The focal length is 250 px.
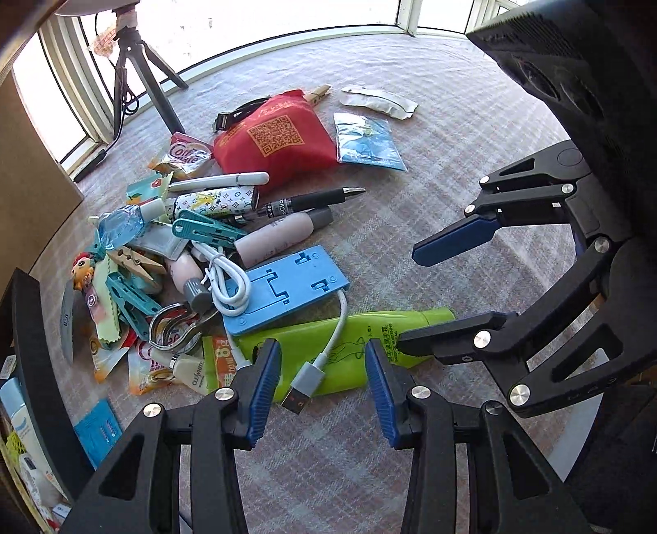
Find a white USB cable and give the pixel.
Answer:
(306, 379)

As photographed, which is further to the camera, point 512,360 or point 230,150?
point 230,150

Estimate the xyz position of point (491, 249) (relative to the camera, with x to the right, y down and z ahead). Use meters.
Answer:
(0.145, -0.025, 0.184)

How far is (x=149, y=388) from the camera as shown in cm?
12.6

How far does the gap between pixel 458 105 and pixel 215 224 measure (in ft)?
1.278

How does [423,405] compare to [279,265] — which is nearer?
[423,405]

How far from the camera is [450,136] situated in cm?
24.5

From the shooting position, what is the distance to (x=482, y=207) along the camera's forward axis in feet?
0.378

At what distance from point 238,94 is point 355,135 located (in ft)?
0.694

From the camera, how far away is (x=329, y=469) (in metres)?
0.124

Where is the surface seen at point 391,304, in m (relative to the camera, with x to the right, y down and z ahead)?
(0.045, 0.017, 0.165)

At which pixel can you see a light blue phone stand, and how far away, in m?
(283, 287), 0.145 m

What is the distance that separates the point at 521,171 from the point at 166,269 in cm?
24.5

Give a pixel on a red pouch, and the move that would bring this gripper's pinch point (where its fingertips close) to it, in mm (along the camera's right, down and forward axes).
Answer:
(279,136), offset (-35, -145, 40)

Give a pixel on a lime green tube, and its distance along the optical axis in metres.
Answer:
(349, 349), 0.138 metres

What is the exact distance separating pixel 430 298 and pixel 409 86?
346 millimetres

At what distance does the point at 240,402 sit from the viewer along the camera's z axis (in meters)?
0.075

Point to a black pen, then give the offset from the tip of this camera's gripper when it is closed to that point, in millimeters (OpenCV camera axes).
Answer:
[311, 199], offset (-9, -90, 41)

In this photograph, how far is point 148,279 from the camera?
13.5 centimetres

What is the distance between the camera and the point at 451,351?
92 mm

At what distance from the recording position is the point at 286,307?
0.453 ft

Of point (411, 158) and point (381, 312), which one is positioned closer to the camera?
point (381, 312)
